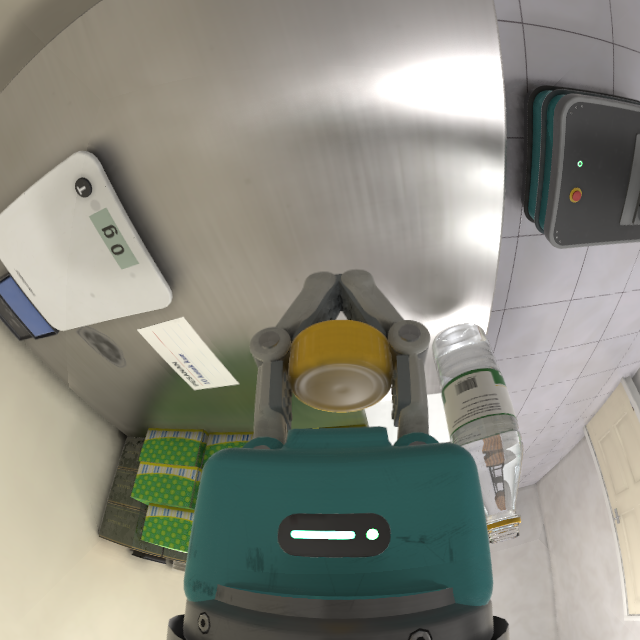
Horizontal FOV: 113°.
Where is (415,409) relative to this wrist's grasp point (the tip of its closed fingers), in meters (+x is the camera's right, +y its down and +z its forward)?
(0.017, 0.031, -0.041)

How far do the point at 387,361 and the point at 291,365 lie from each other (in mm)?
27

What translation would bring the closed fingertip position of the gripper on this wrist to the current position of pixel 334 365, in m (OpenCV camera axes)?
(-0.004, 0.019, -0.036)

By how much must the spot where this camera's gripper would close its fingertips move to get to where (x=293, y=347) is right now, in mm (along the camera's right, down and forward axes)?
(-15, 16, -24)

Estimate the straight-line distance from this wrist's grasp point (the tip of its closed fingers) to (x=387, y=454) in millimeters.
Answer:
71

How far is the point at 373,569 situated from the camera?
0.135ft

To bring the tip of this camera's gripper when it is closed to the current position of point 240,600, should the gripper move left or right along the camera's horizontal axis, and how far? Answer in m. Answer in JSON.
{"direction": "left", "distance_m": 0.020}

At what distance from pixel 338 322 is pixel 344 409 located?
0.03 meters

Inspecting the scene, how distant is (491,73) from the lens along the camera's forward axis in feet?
0.49

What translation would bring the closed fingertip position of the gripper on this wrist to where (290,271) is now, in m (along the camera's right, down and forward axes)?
(-0.033, -0.035, 0.160)

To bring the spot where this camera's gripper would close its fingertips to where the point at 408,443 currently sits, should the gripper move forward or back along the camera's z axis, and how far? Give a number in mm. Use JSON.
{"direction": "back", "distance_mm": 50}

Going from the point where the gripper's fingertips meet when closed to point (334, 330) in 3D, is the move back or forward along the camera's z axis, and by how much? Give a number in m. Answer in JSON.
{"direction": "back", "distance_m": 0.032}

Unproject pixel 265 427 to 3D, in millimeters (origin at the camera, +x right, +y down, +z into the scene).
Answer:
(-14, 28, 81)

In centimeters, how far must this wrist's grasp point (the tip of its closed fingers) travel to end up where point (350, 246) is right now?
15.0

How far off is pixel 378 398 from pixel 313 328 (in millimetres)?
29

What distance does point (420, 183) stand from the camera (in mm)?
217

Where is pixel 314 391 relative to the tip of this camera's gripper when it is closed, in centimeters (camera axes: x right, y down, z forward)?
(-0.9, 2.9, -2.6)

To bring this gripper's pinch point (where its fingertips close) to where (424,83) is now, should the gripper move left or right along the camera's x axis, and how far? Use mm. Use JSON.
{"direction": "right", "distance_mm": 61}

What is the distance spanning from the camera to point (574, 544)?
2.34m

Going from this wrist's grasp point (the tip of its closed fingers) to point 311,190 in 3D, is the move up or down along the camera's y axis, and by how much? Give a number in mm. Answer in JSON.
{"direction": "up", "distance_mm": 88}
